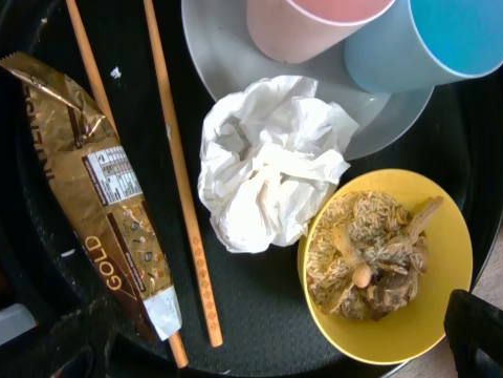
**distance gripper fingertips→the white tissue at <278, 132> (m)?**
Estimated at 0.109 meters.

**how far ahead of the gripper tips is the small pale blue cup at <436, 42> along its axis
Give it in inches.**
Approximately 6.0 inches.

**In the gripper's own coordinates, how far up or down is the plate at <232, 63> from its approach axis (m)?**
Shift 0.048 meters up.

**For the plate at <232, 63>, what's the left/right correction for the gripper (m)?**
Estimate: 0.033 meters left.

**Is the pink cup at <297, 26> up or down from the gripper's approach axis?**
The gripper should go up.

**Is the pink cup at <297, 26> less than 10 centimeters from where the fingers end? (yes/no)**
No.

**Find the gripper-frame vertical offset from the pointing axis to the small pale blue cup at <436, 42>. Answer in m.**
Move 0.062 meters up.

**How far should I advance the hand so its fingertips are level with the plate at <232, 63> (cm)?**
Looks like 16.6 centimeters.

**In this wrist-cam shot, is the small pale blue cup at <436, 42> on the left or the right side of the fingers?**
Right.

